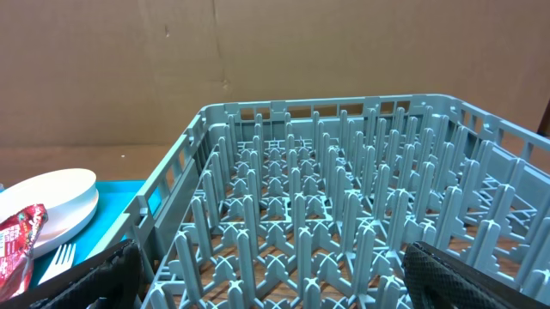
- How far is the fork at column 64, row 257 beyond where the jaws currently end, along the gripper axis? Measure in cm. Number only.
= 17
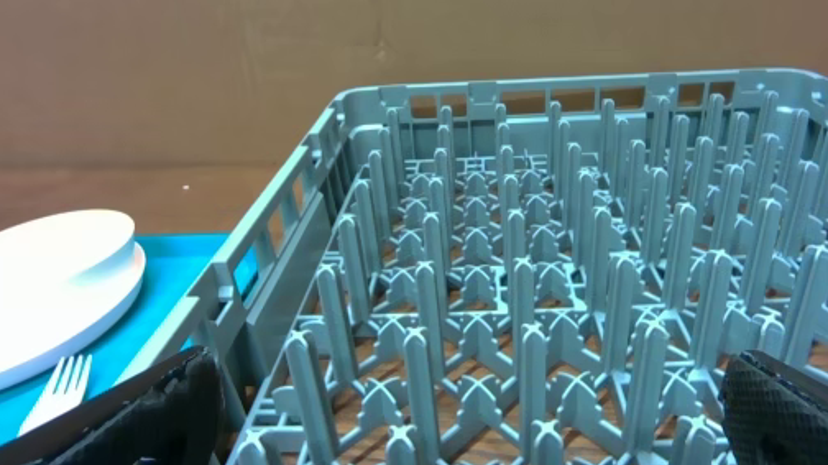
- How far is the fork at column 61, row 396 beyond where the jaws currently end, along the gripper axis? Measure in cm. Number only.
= 16
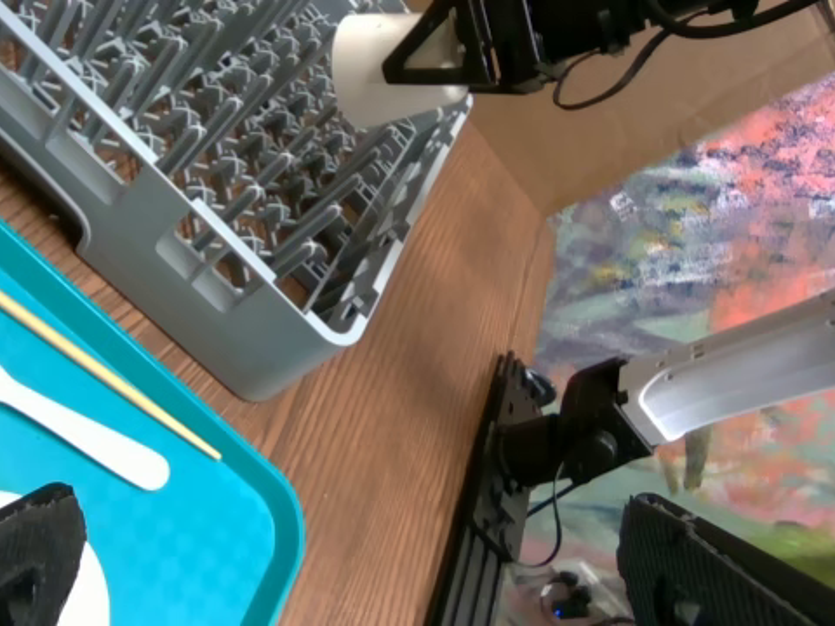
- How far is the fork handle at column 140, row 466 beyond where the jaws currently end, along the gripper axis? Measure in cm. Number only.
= 19
